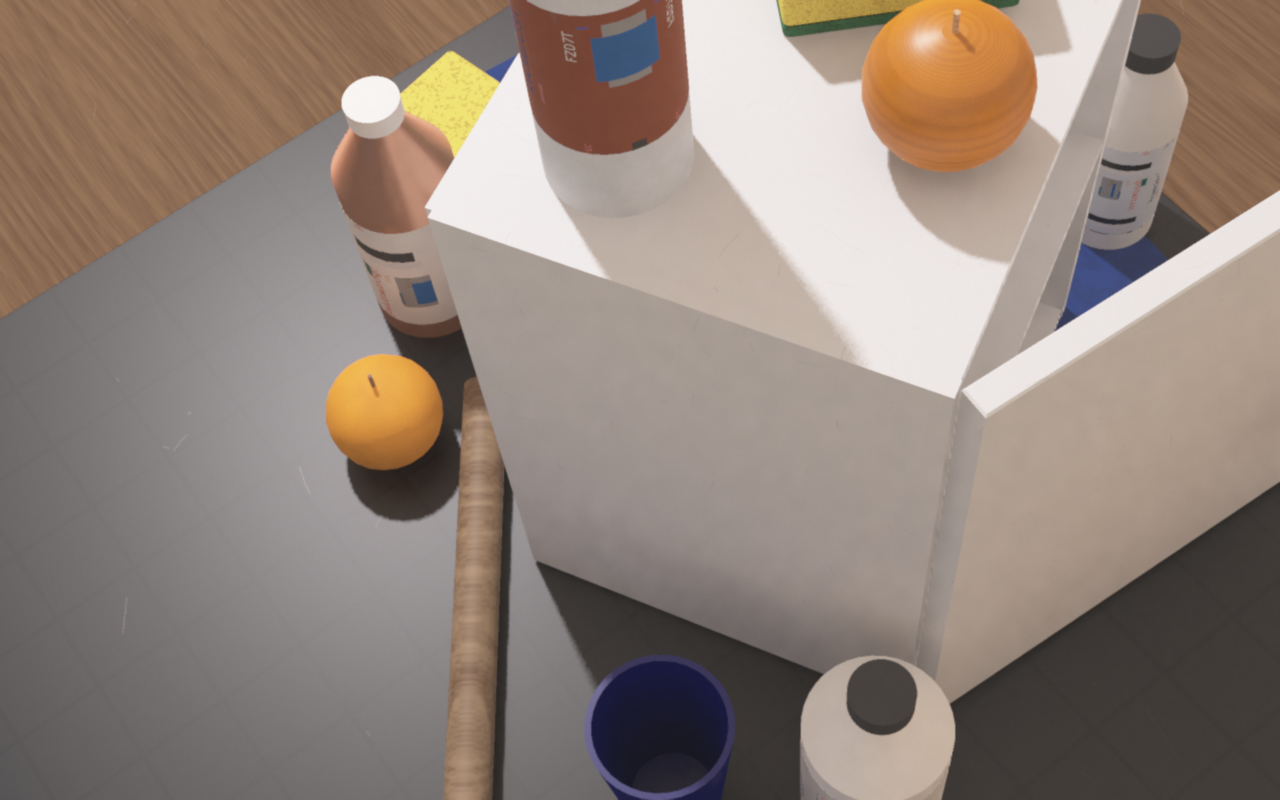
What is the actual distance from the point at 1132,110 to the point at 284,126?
1.211m

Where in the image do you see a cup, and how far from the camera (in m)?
(661, 730), 0.889 m

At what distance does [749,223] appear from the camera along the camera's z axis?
0.679 m

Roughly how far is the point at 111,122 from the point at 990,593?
144.2 centimetres

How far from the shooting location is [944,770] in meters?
0.797

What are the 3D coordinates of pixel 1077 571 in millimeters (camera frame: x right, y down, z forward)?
(211, 83, 860)

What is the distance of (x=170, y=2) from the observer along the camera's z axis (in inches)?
80.87

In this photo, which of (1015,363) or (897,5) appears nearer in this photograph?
(1015,363)

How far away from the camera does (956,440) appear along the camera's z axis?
66.8cm

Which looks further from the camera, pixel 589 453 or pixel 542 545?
pixel 542 545

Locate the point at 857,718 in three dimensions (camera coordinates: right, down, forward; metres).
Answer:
(0.093, 0.136, 0.763)

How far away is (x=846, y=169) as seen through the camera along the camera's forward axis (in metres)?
0.688

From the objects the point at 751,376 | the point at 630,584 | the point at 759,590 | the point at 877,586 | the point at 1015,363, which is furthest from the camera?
the point at 630,584

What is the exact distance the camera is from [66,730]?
0.947 meters

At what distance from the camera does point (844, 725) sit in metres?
0.781

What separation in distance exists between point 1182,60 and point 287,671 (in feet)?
4.337

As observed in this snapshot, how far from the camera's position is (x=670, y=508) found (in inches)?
32.71

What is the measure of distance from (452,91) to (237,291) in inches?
7.06
